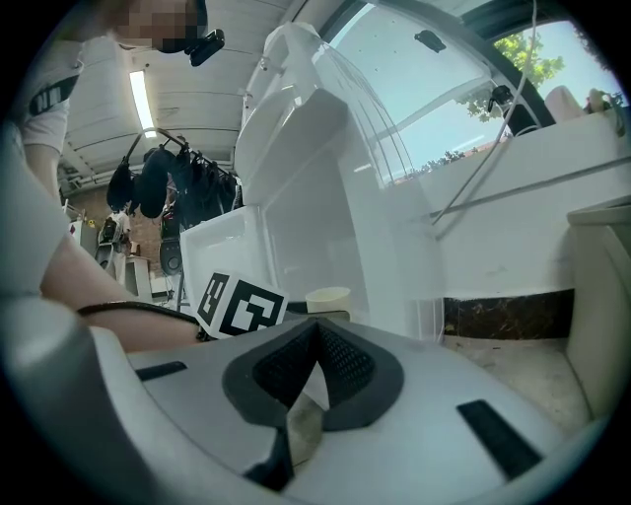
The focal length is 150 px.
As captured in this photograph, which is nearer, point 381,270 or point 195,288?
point 381,270

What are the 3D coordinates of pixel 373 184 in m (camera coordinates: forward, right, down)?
(0.125, 0.051, -0.058)

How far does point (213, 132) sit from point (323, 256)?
3.67 metres

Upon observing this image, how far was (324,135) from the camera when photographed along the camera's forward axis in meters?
0.15

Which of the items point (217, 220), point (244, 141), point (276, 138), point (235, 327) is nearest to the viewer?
point (235, 327)

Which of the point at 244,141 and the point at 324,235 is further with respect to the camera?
the point at 324,235

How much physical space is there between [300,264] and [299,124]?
1.038 feet

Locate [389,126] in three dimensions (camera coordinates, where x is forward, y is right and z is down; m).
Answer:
(0.264, 0.168, -0.280)

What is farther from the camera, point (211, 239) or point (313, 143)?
point (211, 239)

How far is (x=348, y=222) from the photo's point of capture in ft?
1.15

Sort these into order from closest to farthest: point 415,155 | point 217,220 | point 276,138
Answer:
1. point 276,138
2. point 415,155
3. point 217,220

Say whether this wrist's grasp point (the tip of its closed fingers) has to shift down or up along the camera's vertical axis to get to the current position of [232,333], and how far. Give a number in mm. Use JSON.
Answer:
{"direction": "down", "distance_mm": 24}

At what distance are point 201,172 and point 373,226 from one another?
0.95 m

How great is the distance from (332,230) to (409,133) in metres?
0.32

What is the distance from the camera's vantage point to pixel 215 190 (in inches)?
30.09

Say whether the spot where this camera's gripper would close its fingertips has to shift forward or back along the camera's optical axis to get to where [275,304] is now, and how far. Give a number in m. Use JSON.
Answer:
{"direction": "forward", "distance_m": 0.037}

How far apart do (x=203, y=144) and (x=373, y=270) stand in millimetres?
4123

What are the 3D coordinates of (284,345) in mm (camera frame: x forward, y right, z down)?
(73, -18, 54)

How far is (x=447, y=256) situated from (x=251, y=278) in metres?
0.38

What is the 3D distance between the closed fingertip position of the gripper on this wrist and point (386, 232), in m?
0.10

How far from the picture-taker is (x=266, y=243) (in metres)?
0.33

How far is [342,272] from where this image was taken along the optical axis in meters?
0.39

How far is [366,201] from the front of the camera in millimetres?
133

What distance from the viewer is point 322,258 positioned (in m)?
0.42

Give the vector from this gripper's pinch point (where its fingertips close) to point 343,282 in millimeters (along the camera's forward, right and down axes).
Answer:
(280, 78, 37)

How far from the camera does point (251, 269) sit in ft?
1.08

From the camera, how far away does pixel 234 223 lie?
1.163 feet
